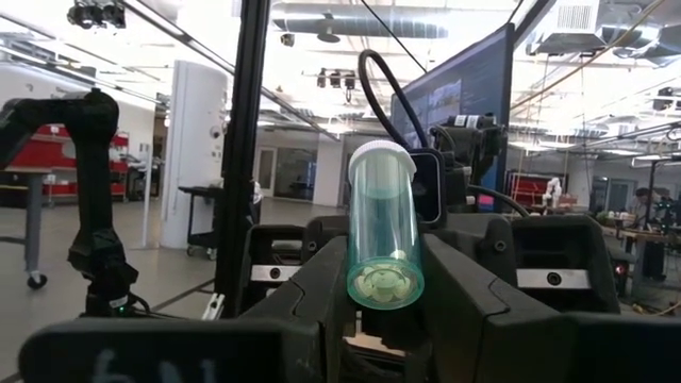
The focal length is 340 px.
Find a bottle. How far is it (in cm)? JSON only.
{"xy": [386, 285], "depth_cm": 9.2}
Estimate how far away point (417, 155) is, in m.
0.211
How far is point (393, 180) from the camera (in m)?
0.114
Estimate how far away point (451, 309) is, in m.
0.076
